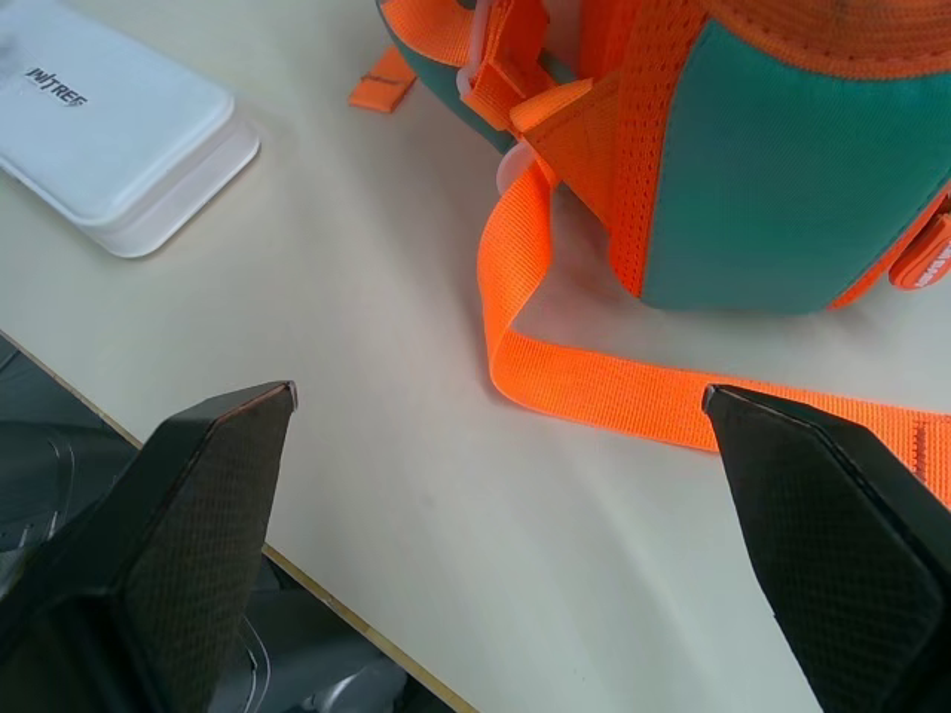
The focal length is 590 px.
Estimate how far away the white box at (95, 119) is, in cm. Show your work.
True size ≈ 8.2 cm
Edges: (37, 195), (150, 50)
Size in the image = √((150 − 37)² + (195 − 50)²) = 184 px
Distance = focal length × true size / size in the image = 590 × 8.2 / 184 = 26.3 cm
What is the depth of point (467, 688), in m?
0.160
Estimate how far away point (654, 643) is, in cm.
15.8
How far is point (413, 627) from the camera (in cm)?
17.0
